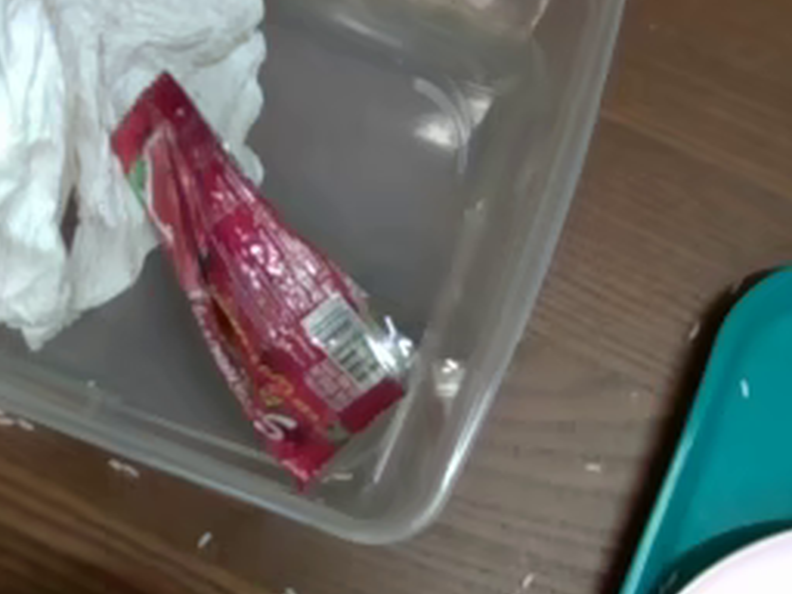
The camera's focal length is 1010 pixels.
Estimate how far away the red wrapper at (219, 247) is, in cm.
34.0
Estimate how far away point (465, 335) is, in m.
0.360
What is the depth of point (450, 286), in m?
0.367
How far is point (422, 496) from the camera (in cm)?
32.8
